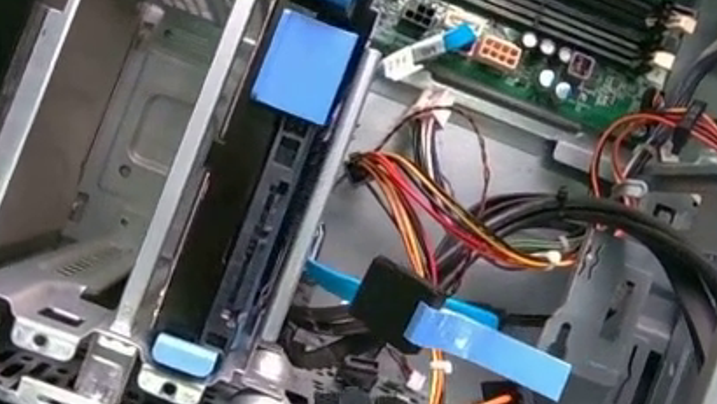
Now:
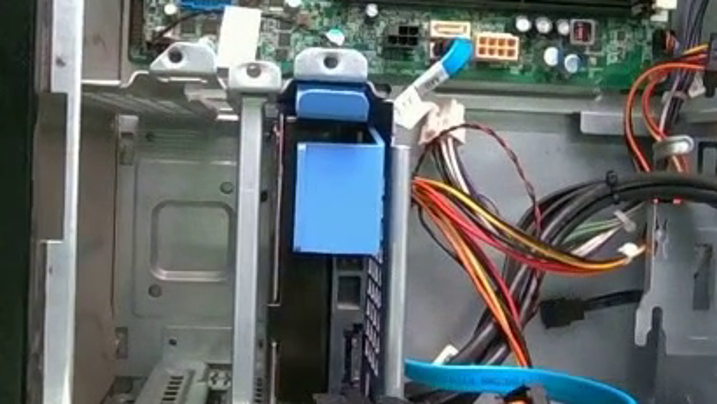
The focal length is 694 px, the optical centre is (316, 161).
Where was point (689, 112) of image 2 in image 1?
[654, 166]
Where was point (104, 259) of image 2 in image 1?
[89, 120]
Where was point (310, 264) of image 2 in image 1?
[261, 116]
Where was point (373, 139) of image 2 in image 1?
[350, 30]
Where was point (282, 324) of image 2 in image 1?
[220, 161]
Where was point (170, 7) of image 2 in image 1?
out of view
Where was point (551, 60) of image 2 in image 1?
[545, 81]
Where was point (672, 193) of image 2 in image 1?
[612, 221]
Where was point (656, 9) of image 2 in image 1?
[653, 65]
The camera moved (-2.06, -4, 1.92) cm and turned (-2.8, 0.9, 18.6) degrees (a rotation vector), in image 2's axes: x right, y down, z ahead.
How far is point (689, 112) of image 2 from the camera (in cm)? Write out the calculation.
Same point in image 1: (654, 166)
Lens distortion: small
Corrected for the turn = (654, 166) rotated by (2.8, -0.9, -18.6) degrees = (621, 27)
Shift in y = 27 - 112 = -85 px
Pixels from centre = 27 - 161 = -134 px
Depth = (focal length * move down - pixels from centre * move ahead) / shift = (694 * (-4) - (-134) * 1.92) / (-85) = (-2776 - (-257.28)) / (-85) = -2518.72 / (-85) = 29.6 cm
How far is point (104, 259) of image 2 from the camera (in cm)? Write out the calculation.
Same point in image 1: (89, 120)
Lens distortion: small
Corrected for the turn = (89, 120) rotated by (2.8, -0.9, -18.6) degrees = (70, 163)
Shift in y = 163 - 259 = -96 px
Pixels from centre = 163 - 161 = 2 px
Depth = (focal length * move down - pixels from centre * move ahead) / shift = (694 * (-4) - 2 * 1.92) / (-96) = (-2776 - 3.84) / (-96) = -2779.84 / (-96) = 29.0 cm
